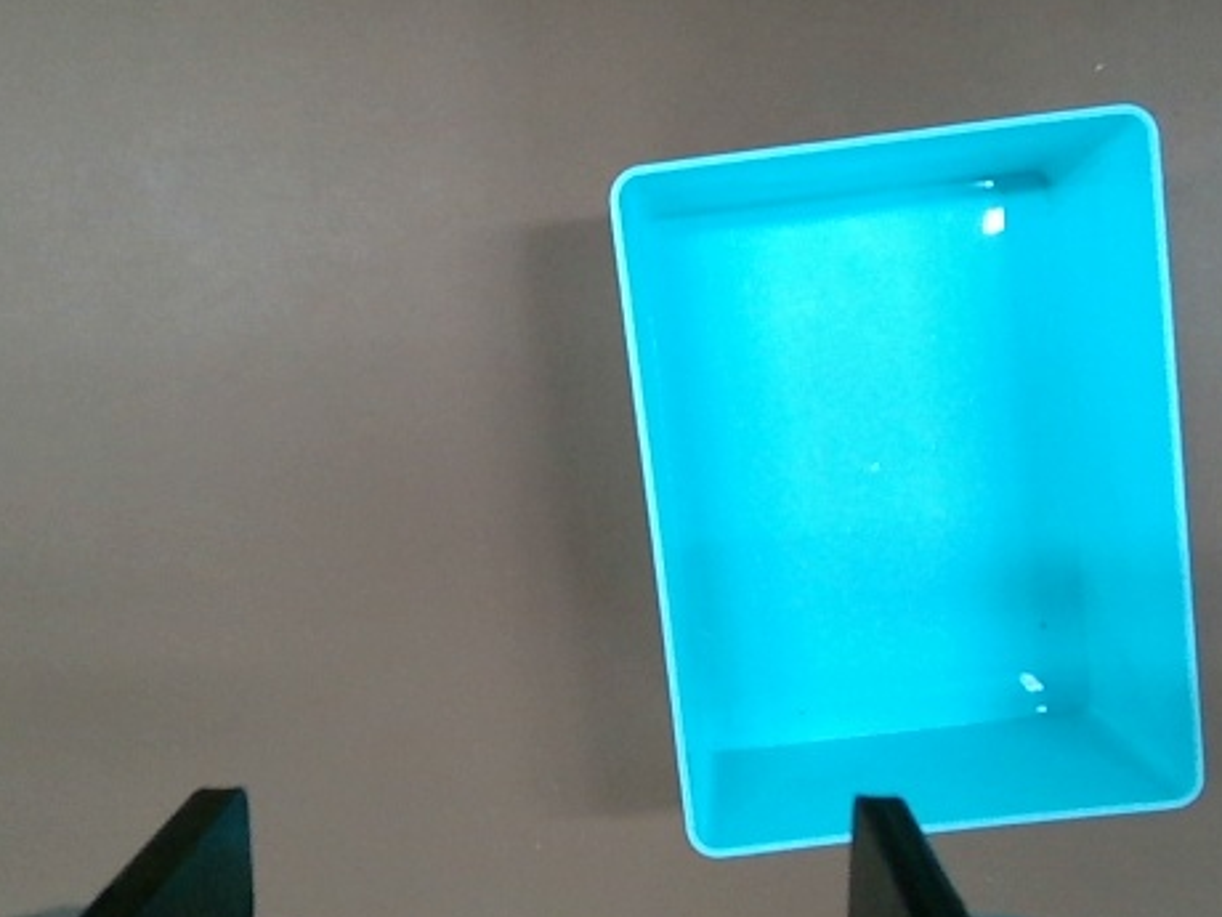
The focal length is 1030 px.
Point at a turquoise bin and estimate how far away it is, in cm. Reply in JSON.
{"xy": [901, 349], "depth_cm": 55.3}
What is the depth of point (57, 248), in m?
0.56
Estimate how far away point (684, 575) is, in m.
0.56
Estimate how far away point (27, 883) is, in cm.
60.2
